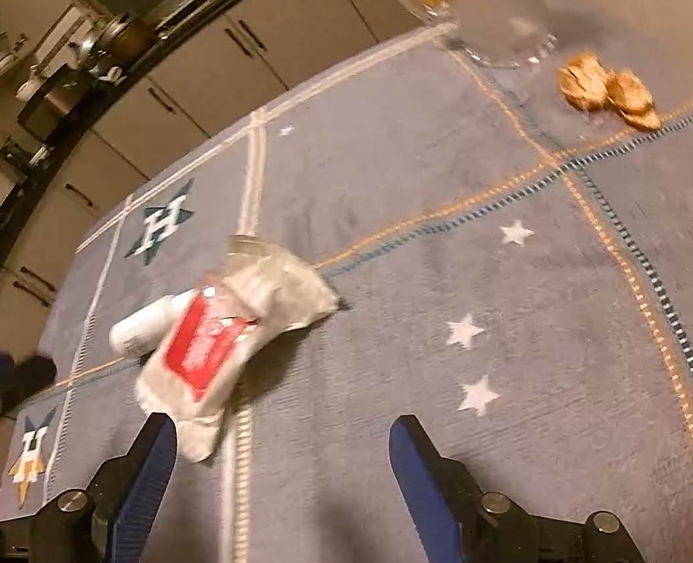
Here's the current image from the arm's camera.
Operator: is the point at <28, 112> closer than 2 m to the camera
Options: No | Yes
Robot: Yes
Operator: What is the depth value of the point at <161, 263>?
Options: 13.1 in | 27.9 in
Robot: 13.1 in
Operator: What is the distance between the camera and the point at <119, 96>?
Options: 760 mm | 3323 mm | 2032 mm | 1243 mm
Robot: 1243 mm
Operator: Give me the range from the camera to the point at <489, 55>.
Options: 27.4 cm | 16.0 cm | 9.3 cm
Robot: 27.4 cm
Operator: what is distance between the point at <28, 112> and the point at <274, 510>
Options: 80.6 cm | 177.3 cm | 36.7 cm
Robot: 177.3 cm
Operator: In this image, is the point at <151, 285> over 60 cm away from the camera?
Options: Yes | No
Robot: No
